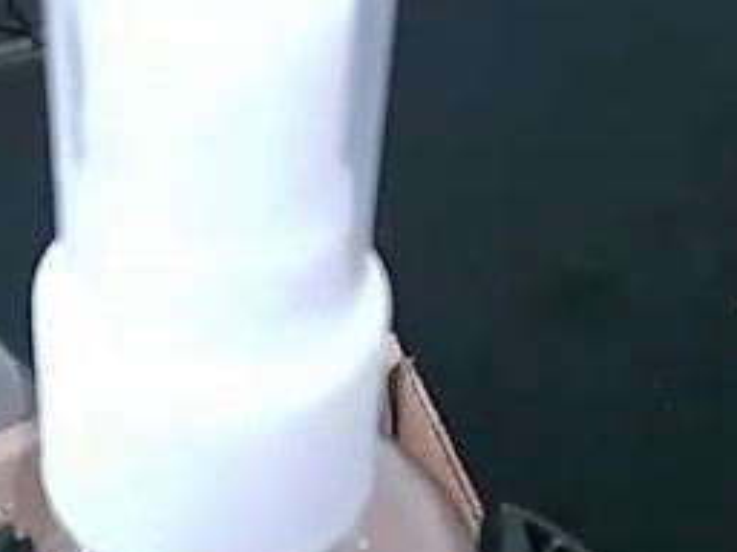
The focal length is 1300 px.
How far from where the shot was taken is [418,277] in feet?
0.900

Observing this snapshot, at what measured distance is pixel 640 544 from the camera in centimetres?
22.9

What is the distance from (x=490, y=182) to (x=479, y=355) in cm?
4.8

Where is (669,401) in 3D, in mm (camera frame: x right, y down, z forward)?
(56, 24, 250)

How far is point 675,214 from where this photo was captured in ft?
0.929

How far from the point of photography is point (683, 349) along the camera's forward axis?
259mm

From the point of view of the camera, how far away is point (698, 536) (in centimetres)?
23.0

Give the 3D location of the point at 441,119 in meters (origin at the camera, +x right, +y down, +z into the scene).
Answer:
(0.016, -0.036, 0.306)

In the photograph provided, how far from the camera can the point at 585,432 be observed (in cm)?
24.6

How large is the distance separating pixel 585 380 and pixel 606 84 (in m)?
0.087

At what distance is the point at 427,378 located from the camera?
0.843ft

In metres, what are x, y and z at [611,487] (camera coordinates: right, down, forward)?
(0.044, 0.038, 0.238)

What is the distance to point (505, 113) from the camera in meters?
0.307

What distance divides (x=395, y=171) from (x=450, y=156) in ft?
0.042

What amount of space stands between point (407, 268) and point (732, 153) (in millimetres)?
76

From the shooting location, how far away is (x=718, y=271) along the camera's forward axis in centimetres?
27.2

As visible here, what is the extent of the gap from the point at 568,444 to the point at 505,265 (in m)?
0.046
